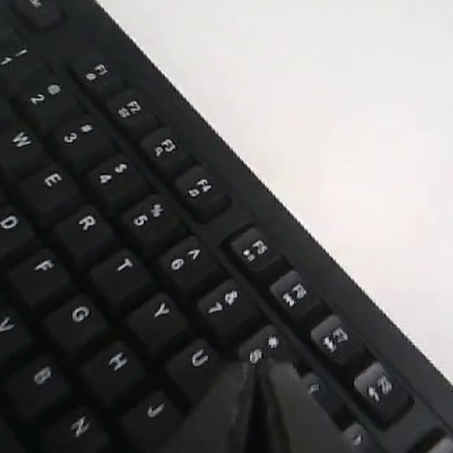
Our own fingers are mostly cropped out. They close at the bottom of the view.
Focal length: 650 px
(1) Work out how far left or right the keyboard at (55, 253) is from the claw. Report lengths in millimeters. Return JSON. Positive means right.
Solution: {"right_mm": -59}
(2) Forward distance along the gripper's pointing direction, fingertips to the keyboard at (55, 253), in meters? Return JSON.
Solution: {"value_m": 0.089}
